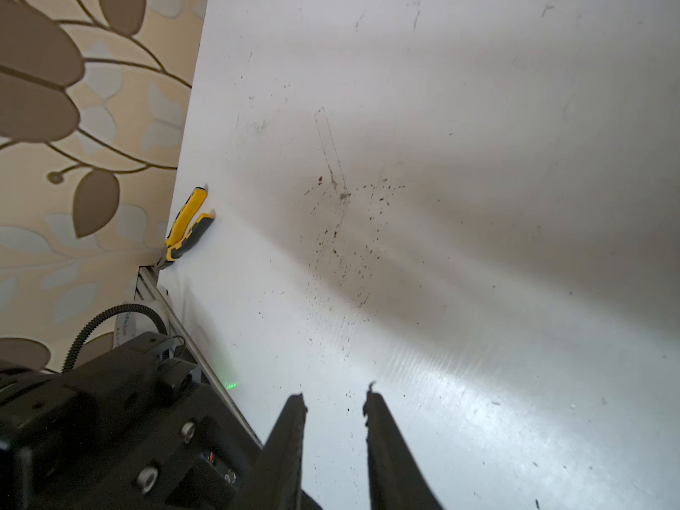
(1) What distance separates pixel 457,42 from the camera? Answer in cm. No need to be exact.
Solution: 19 cm
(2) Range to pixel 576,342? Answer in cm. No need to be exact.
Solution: 15 cm
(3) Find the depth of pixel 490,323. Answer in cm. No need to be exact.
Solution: 17 cm
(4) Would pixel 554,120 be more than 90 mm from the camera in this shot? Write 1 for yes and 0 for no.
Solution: 1
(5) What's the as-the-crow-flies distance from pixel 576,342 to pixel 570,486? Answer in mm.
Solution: 70 mm
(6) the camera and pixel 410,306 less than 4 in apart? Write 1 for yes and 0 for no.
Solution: 0
